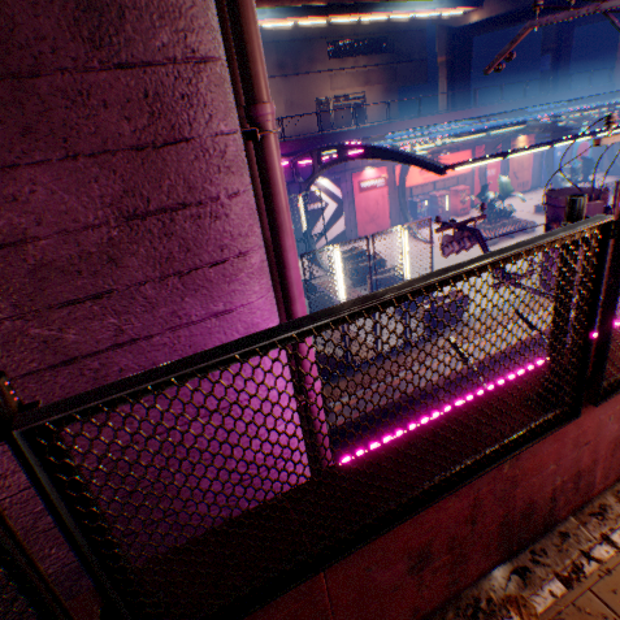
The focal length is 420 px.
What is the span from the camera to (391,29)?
4509 centimetres

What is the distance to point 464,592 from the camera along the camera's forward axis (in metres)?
2.60

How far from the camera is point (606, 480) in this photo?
3.00 meters

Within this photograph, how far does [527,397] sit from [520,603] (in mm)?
1253

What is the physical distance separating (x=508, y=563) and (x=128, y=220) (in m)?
3.29

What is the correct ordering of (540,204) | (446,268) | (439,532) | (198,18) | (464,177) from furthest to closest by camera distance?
(464,177) → (540,204) → (198,18) → (439,532) → (446,268)

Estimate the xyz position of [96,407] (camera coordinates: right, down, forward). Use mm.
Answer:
(-587, 268, 1184)

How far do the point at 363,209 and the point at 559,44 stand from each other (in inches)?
1304

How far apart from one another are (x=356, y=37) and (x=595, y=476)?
51.1 m

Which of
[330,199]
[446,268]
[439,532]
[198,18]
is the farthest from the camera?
[330,199]

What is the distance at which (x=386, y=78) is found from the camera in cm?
4714

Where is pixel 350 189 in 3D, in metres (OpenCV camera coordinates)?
(2.70, -7.93, 26.94)

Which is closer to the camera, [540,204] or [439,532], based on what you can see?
[439,532]

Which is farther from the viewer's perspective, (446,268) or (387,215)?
(387,215)

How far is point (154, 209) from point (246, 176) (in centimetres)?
67

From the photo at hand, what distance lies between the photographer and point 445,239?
29.3ft

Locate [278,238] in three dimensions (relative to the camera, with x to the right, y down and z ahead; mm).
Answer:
(-254, -611, 3527)

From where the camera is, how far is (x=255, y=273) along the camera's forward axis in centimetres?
312

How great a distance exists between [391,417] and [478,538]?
38.1 feet

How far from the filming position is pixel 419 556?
88.4 inches

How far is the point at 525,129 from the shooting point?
57.7 ft

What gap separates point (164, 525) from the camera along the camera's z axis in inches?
139

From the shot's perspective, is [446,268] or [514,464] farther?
[514,464]
